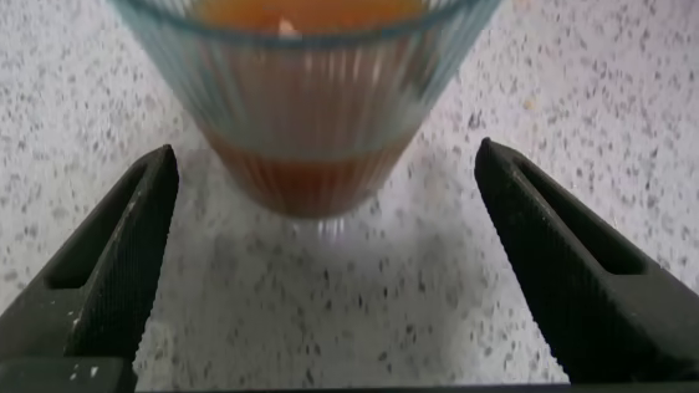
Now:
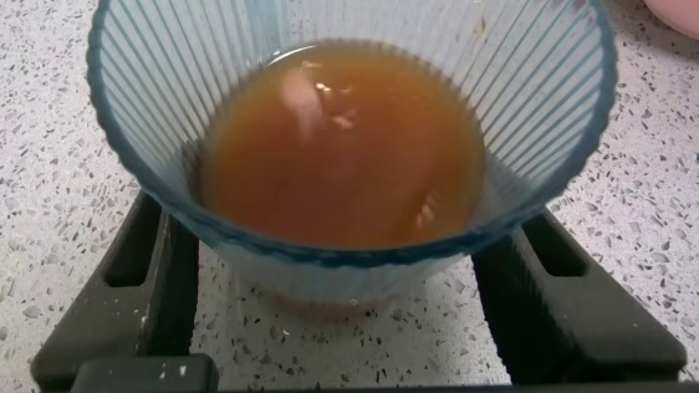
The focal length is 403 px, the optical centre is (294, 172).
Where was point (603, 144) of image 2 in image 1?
[600, 68]
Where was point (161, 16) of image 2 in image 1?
out of view
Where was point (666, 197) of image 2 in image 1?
[656, 112]
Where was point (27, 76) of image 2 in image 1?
[36, 0]
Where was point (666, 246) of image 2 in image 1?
[652, 156]
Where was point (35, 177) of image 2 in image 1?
[50, 94]
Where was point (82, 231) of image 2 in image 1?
[98, 143]
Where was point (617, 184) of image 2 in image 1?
[611, 100]
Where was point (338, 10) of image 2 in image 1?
out of view
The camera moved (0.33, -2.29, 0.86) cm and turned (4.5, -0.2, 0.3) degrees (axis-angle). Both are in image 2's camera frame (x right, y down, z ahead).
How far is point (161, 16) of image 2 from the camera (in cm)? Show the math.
In image 1: out of view, so can't triangulate
Estimated depth ≈ 10.0 cm
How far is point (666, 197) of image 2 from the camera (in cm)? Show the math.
In image 1: (656, 112)
Lens distortion: small
Without the rotation = (656, 112) rotated by (-4.5, 0.2, -0.3) degrees = (655, 142)
Disparity in y = 142 − 197 = -55 px
Pixels from centre = 142 − 172 = -30 px
Depth = (focal length × move down − pixels from centre × move ahead) ÷ disparity = (403 × (-2.29) − (-30) × 0.86) ÷ (-55) = (-922.87 − (-25.8)) ÷ (-55) = -897.07 ÷ (-55) = 16.3 cm
